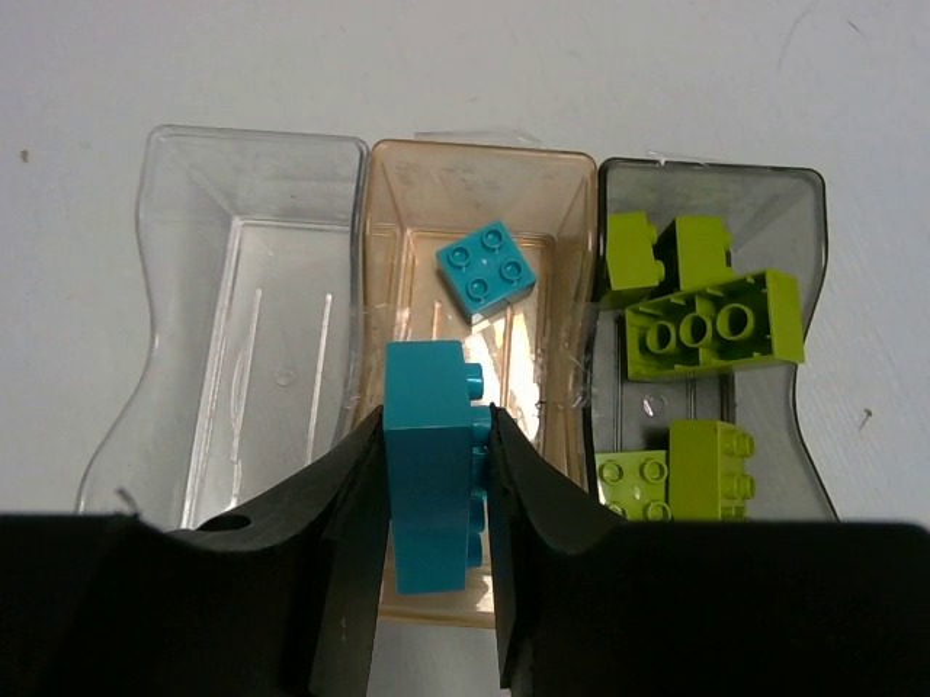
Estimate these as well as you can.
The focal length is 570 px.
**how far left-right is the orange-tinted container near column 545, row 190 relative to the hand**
Should be 3.7 centimetres right.

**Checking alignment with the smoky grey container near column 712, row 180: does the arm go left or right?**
Pretty sure it's right.

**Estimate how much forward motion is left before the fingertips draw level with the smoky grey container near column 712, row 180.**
Close to 9.8 centimetres.

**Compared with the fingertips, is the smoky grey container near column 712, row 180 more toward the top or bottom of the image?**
The smoky grey container near column 712, row 180 is closer to the top edge than the fingertips.

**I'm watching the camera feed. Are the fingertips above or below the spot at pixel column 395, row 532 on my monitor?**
In the picture, the fingertips are above the spot at pixel column 395, row 532.

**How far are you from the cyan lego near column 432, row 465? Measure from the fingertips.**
The fingertips are 2.3 centimetres from the cyan lego near column 432, row 465.

